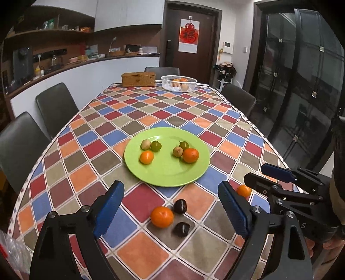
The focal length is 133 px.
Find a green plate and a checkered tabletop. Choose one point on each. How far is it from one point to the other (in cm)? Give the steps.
Green plate: at (166, 174), depth ≈ 29.6 cm
Checkered tabletop: at (216, 120), depth ≈ 54.2 cm
Gap in the image plane ≈ 26.8 cm
Depth gap = 54.2 − 29.6 = 24.6 cm
Total distance = √(gap in the image plane² + depth gap²) = √(26.8² + 24.6²) = 36.4 cm
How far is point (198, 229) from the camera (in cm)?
20.6
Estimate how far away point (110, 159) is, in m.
0.326
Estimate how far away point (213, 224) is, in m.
0.214
